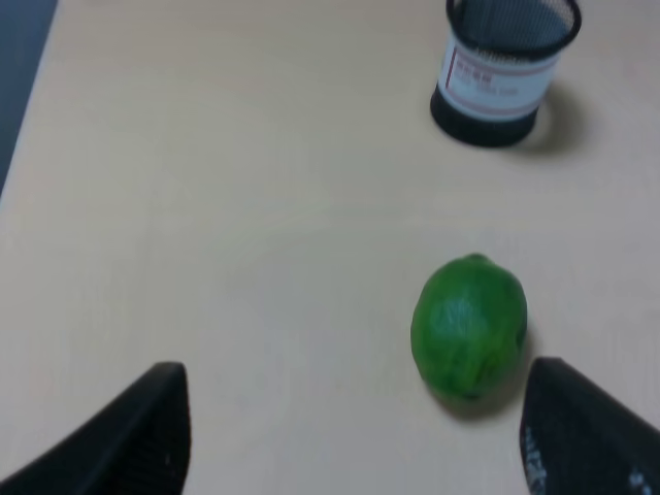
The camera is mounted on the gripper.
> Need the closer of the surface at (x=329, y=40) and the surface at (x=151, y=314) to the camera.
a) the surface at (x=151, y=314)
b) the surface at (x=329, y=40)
a
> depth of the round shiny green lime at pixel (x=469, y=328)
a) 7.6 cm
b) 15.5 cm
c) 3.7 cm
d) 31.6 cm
d
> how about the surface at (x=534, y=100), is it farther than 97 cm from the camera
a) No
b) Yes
a
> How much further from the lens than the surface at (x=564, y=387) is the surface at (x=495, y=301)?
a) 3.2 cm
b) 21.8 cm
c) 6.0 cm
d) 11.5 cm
b
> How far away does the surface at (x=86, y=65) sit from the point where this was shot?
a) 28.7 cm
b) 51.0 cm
b
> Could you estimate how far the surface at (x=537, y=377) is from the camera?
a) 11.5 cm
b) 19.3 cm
a
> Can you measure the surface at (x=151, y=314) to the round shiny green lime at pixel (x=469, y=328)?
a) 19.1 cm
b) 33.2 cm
a
